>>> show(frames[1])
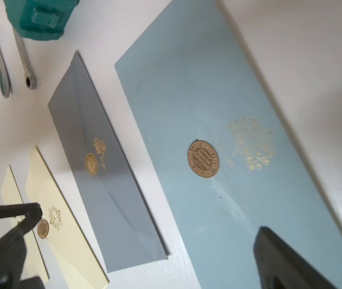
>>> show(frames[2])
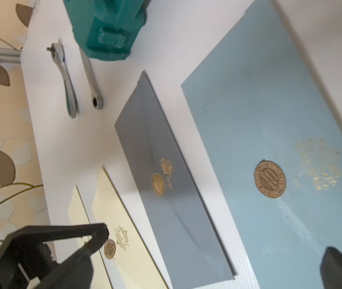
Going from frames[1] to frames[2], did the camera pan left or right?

left

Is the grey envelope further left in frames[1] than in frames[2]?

yes

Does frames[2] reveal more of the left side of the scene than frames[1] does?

yes

